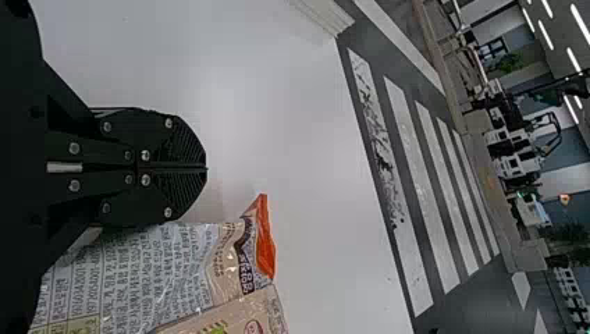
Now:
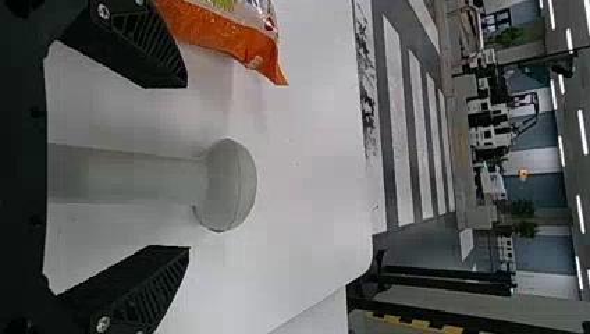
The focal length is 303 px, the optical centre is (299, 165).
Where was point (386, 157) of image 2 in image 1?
[415, 217]
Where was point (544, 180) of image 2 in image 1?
[589, 197]
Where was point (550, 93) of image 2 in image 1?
[567, 110]
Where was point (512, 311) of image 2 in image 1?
out of view
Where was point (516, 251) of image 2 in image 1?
[580, 282]
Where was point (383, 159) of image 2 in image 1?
[412, 221]
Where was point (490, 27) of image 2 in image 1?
[487, 56]
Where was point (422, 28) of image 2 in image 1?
[423, 76]
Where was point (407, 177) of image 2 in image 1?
[441, 234]
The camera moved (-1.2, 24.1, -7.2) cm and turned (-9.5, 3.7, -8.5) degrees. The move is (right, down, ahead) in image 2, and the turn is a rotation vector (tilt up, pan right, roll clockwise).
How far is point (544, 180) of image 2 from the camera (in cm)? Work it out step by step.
Match in image 1: (589, 197)
Lens distortion: small
Without the rotation = (589, 197) rotated by (9.5, -3.7, 8.5) degrees = (546, 185)
Parallax in y = 185 − 180 = 5 px, too small to triangulate
Depth by eye ≈ 1180.7 cm
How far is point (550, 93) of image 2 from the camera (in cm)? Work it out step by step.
Match in image 1: (567, 110)
Lens distortion: small
Without the rotation = (567, 110) rotated by (9.5, -3.7, 8.5) degrees = (550, 100)
Parallax in y = 100 − 93 = 7 px, too small to triangulate
Depth by eye ≈ 1203.5 cm
